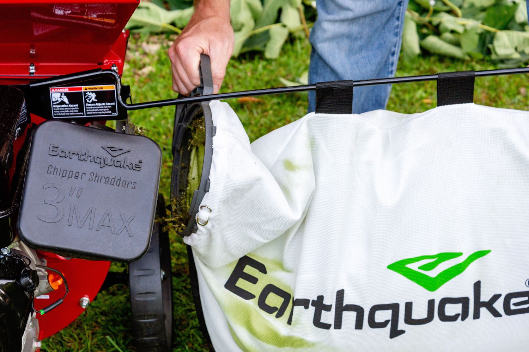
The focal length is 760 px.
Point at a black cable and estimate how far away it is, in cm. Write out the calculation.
Pixel: (59, 300)
Opposite edges: (45, 313), (58, 270)
Size in pixels = sqrt((58 - 45)^2 + (313 - 270)^2) = 45 px
Real size: about 6.8 cm
Depth = focal length * real size / size in pixels = 760 * 6.8 / 45 = 114.8 cm
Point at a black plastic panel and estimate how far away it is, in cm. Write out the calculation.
Pixel: (89, 192)
Opposite edges: (28, 168), (153, 217)
Size in pixels = sqrt((153 - 28)^2 + (217 - 168)^2) = 134 px
Real size: about 17.8 cm
Depth = focal length * real size / size in pixels = 760 * 17.8 / 134 = 101.0 cm
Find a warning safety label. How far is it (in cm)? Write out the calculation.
Pixel: (83, 101)
Opposite edges: (51, 102), (117, 100)
Size in pixels = sqrt((117 - 51)^2 + (102 - 100)^2) = 66 px
Real size: about 9.6 cm
Depth = focal length * real size / size in pixels = 760 * 9.6 / 66 = 110.5 cm
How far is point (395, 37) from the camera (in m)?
1.591
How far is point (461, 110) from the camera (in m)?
1.136
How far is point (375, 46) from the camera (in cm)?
159.2
